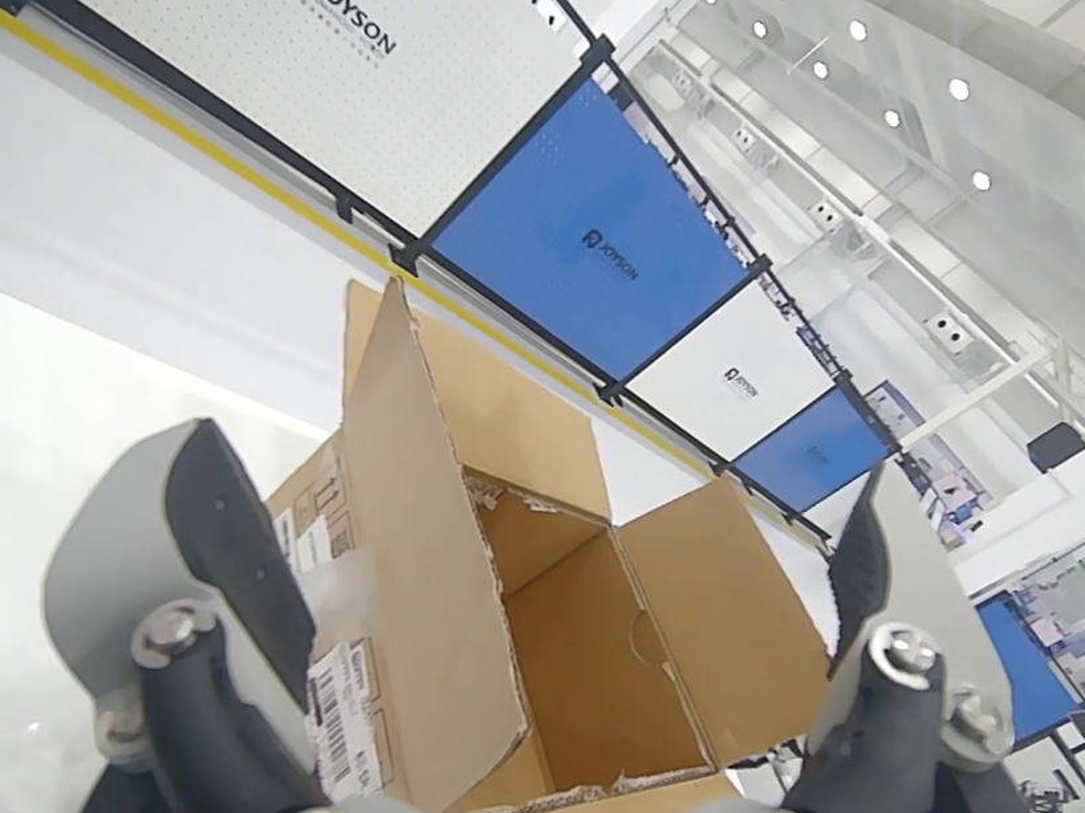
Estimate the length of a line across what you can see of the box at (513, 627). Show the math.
True size ≈ 40.2 cm
Opposite edges: (281, 487), (733, 760)
Size in the image = √((733 − 281)² + (760 − 487)²) = 528 px
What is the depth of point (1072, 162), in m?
6.04
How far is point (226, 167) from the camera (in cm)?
211.1
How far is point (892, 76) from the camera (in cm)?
717.8
